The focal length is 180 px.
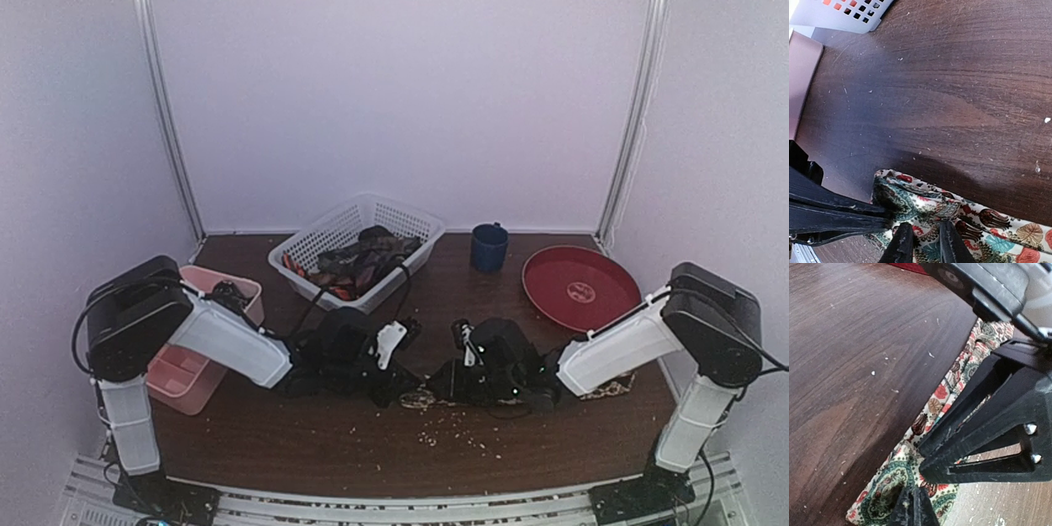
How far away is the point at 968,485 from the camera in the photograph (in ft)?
0.452

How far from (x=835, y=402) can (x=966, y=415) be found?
94 millimetres

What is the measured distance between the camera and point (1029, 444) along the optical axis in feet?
0.251

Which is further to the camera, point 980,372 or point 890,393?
point 890,393

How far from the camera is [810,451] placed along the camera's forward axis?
10.6 cm

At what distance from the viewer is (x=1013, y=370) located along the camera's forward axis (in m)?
0.097

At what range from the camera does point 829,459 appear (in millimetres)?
109

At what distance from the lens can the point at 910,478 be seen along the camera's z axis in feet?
0.341

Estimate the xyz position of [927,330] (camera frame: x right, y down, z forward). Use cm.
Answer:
(0.9, -7.5, 20.8)

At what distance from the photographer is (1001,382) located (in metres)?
0.107

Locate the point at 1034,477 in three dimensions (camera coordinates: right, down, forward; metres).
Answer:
(0.064, 0.045, 0.082)

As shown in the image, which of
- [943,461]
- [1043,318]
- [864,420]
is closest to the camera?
[1043,318]

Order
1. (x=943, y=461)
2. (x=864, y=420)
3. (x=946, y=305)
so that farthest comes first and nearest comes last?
(x=946, y=305)
(x=864, y=420)
(x=943, y=461)

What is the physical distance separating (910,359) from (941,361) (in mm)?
35

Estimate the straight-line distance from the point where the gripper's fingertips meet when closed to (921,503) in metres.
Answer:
0.013

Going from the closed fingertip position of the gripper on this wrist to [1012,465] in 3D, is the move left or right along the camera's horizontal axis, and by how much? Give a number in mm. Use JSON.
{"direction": "right", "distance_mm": 56}

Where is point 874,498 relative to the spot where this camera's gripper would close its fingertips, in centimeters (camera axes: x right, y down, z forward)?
(-2.6, 1.2, 1.2)

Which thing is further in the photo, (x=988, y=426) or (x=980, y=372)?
(x=980, y=372)

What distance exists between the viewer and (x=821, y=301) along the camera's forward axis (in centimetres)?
17.1

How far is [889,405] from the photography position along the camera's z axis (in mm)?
146

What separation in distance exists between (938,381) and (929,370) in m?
0.014

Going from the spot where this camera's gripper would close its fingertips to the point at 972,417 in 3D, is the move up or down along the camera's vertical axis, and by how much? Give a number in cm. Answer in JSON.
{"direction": "up", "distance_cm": 4.4}

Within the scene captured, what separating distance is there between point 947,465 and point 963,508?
67 mm

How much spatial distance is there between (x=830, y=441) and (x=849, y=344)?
9.1 cm

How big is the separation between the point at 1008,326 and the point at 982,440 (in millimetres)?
289

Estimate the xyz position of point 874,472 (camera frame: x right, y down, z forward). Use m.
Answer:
(-0.032, 0.054, 0.117)

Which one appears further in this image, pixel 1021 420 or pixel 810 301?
pixel 810 301
